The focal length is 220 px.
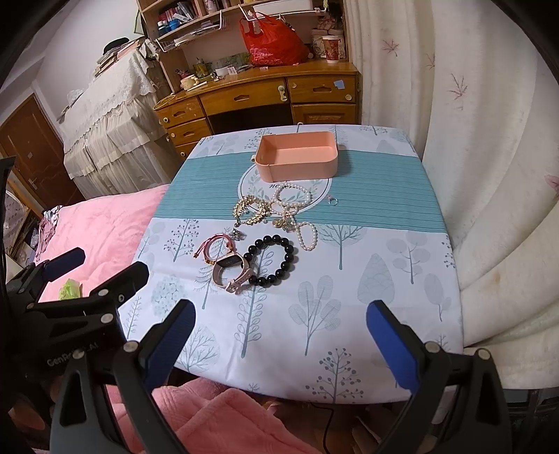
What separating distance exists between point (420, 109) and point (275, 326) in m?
0.599

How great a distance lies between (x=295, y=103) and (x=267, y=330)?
1.049 metres

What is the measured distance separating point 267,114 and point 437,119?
0.998m

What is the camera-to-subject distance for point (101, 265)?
619 mm

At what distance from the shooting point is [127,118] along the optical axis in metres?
0.954

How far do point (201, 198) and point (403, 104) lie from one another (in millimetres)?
666

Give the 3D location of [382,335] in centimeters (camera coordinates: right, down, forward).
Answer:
(5.1, 4.8, 9.1)

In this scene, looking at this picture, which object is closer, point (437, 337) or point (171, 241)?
point (437, 337)

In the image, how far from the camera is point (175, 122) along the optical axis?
1.074m

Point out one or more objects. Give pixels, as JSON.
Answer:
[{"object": "black bead bracelet", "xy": [273, 258]}, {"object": "salmon-pink tray", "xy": [297, 159]}, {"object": "pink watch band", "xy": [232, 273]}, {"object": "gold leaf bracelet", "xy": [252, 211]}, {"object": "red cord bracelet", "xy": [216, 246]}, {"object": "pearl strand", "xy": [293, 202]}]

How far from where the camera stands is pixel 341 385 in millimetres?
231

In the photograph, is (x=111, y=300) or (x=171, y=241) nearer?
(x=111, y=300)

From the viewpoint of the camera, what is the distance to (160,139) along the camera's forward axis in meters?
1.198

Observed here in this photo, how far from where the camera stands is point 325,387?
0.233m

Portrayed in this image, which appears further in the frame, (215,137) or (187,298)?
(215,137)

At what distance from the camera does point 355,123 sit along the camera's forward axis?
3.144 ft

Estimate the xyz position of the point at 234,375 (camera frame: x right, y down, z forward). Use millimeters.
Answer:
(-67, 198, 261)

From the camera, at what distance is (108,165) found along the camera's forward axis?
124.3cm
